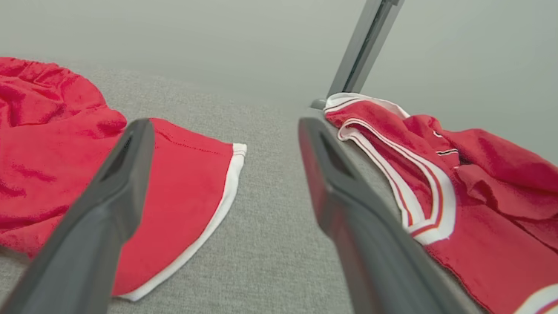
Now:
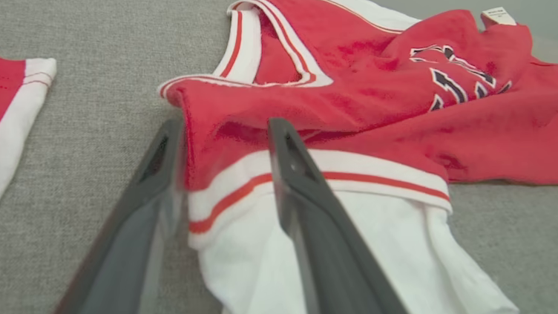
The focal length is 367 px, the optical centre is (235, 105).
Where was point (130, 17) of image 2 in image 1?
[277, 128]
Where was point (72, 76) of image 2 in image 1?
[252, 155]
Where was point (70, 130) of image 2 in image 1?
[255, 181]
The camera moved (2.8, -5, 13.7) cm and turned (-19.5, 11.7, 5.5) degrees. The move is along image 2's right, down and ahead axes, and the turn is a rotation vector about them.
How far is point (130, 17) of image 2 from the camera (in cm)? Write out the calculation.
In image 1: (277, 128)
Lens distortion: small
Corrected for the turn = (277, 128) rotated by (19.5, -11.7, -5.5) degrees = (197, 0)
Shift in x = 197 − 130 = 67 px
Pixels from centre = 197 − 235 = -38 px
Depth = (focal length × move right − pixels from centre × move ahead) ÷ shift = (367 × 2.8 − (-38) × 13.7) ÷ 67 = (1027.6 − (-520.6)) ÷ 67 = 1548.2 ÷ 67 = 23.1 cm
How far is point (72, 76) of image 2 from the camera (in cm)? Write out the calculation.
In image 1: (252, 155)
Lens distortion: small
Corrected for the turn = (252, 155) rotated by (19.5, -11.7, -5.5) degrees = (174, 30)
Shift in x = 174 − 72 = 102 px
Pixels from centre = 174 − 235 = -61 px
Depth = (focal length × move right − pixels from centre × move ahead) ÷ shift = (367 × 2.8 − (-61) × 13.7) ÷ 102 = (1027.6 − (-835.7)) ÷ 102 = 1863.3 ÷ 102 = 18.3 cm
